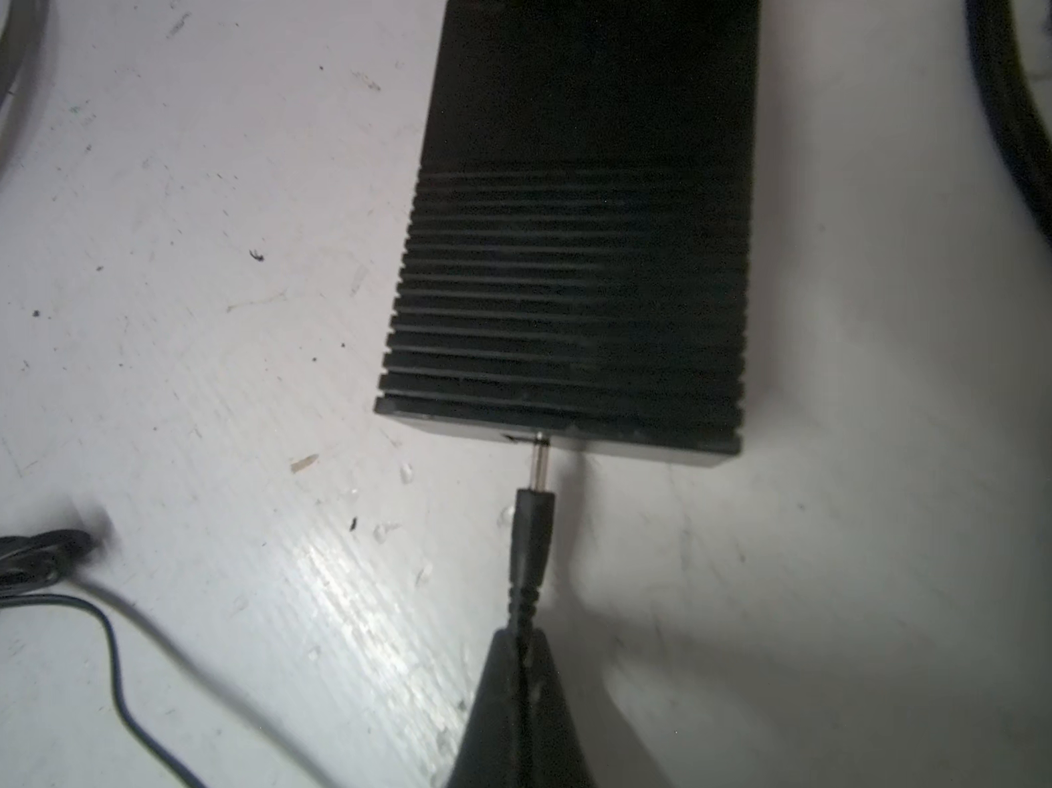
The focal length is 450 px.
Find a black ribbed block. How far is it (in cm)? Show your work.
Pixel: (568, 313)
Edges: (412, 213), (747, 228)
Size in the image = √((747 − 412)² + (228 − 213)²) = 335 px
True size ≈ 6.5 cm
Depth = focal length × true size ÷ size in the image = 450 × 6.5 ÷ 335 = 8.7 cm
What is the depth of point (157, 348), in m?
0.137
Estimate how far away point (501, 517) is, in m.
0.106
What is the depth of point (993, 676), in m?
0.081
